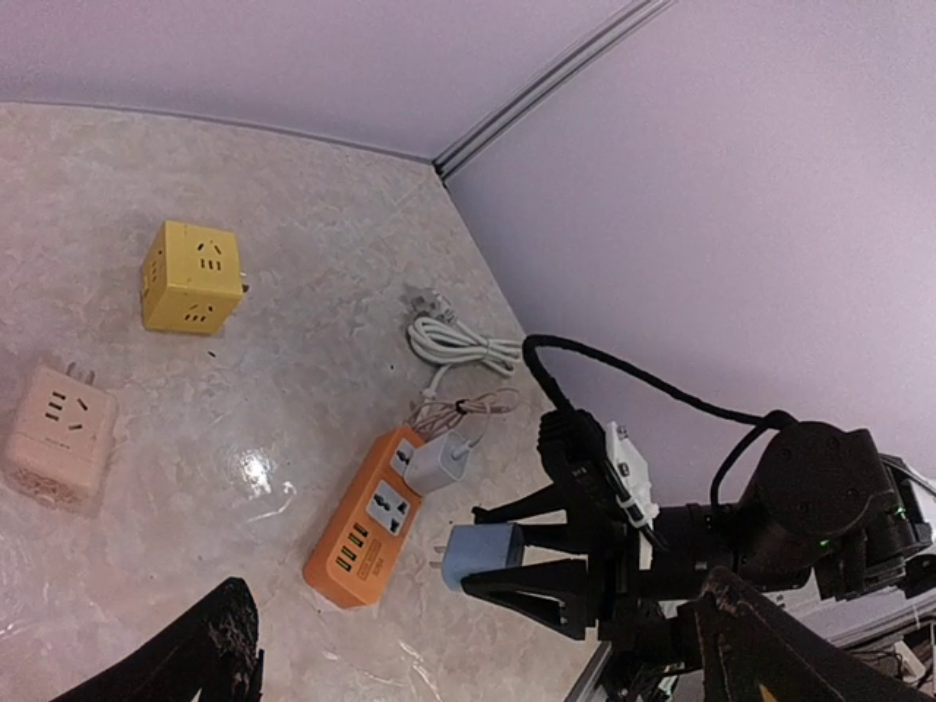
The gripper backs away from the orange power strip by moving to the right.
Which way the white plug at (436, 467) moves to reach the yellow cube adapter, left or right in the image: left.
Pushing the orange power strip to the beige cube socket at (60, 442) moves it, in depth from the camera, closer
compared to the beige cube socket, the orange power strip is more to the right in this shot.
